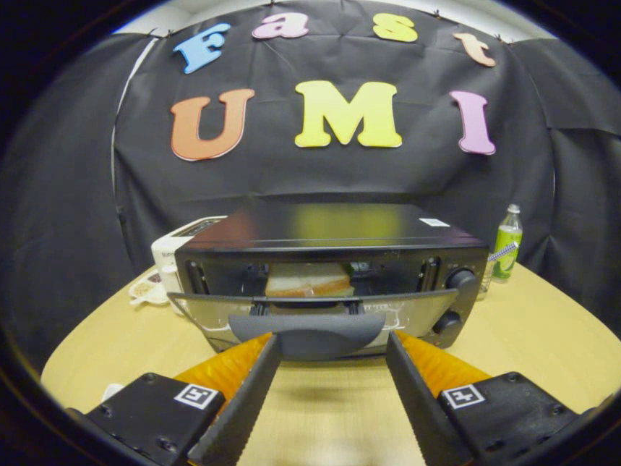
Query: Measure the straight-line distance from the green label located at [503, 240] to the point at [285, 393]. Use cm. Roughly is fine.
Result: roughly 48cm
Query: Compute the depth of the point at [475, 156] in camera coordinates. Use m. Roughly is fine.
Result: It's roughly 0.62m from the lens.
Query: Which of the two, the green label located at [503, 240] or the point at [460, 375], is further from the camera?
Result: The green label located at [503, 240] is farther.
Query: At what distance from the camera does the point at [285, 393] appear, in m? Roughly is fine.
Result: About 0.19m.
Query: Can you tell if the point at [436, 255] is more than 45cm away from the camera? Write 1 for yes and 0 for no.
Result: 0
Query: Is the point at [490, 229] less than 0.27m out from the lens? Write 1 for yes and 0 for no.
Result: 0
